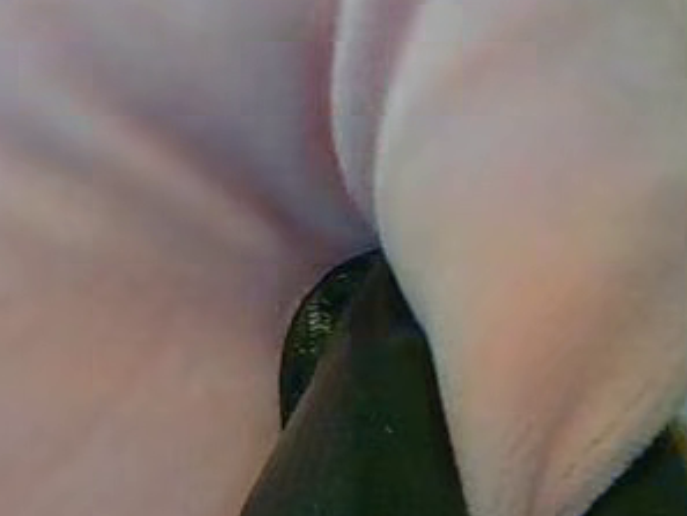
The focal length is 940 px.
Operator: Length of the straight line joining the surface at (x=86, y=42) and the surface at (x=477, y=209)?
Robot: 5.6 cm.
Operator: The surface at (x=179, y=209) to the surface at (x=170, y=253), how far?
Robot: 0.5 cm.
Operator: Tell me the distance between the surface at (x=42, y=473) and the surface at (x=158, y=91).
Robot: 4.1 cm.
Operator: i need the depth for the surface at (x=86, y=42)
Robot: 10.5 cm.
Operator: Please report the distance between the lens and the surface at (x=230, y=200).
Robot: 10.1 cm.
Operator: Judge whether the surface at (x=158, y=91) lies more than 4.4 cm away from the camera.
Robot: Yes.
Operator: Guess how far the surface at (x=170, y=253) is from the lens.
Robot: 9.9 cm.
